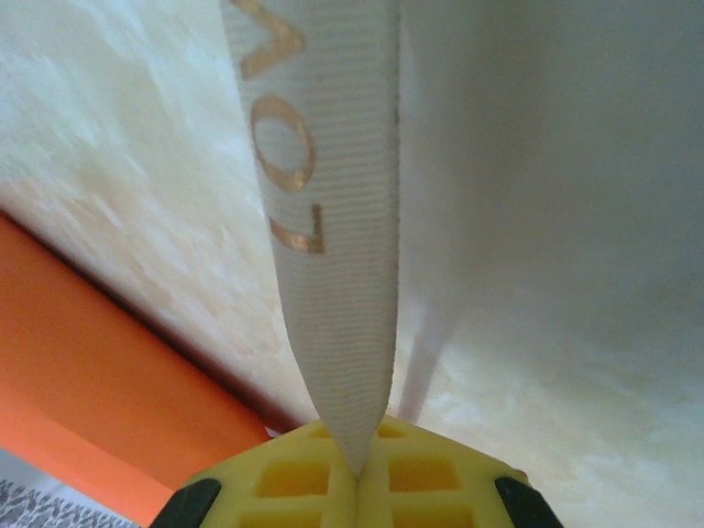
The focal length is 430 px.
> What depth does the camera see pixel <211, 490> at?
6.1 cm
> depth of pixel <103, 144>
12.9 cm
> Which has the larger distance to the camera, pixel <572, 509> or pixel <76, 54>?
pixel <572, 509>
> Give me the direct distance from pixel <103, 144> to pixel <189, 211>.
3.3 cm
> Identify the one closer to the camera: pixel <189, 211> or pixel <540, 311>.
pixel <540, 311>
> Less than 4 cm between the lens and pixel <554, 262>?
nope
